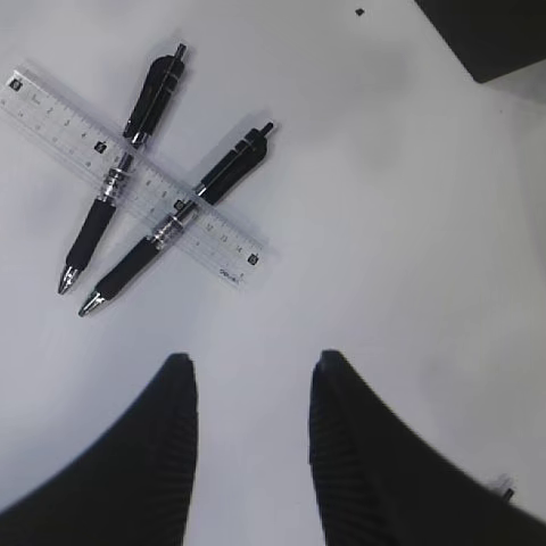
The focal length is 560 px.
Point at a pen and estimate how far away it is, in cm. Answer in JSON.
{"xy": [248, 152], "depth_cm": 30.5}
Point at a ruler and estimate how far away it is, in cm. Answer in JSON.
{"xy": [33, 102], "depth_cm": 29.2}
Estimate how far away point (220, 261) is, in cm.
31.3
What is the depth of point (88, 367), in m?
0.31
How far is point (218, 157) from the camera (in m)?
0.31
